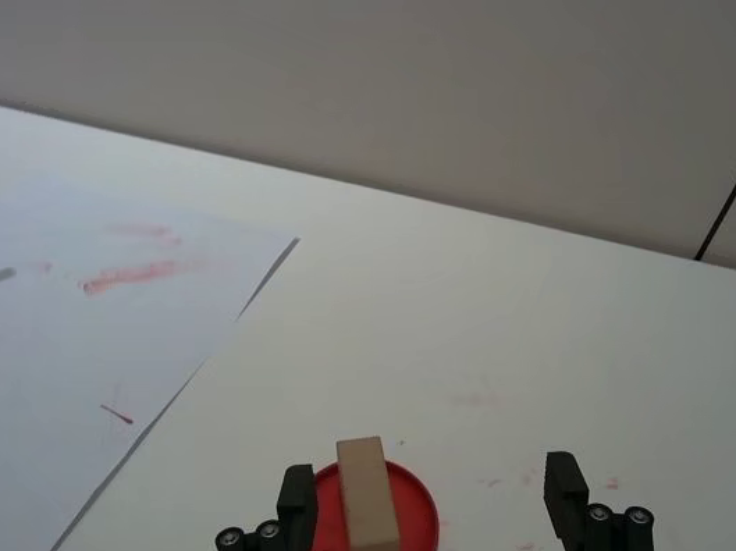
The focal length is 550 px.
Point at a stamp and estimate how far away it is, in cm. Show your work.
Position in the image: (365, 505)
Edge pixels: (343, 510), (393, 503)
Size in the image = √((393 - 343)² + (510 - 503)²) = 50 px
Physical size ≈ 1.8 cm
Distance from the camera = focal length × physical size / size in the image = 550 × 1.8 / 50 = 19.8 cm
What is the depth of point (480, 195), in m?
0.42
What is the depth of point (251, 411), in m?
0.28
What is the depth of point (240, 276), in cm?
35.4
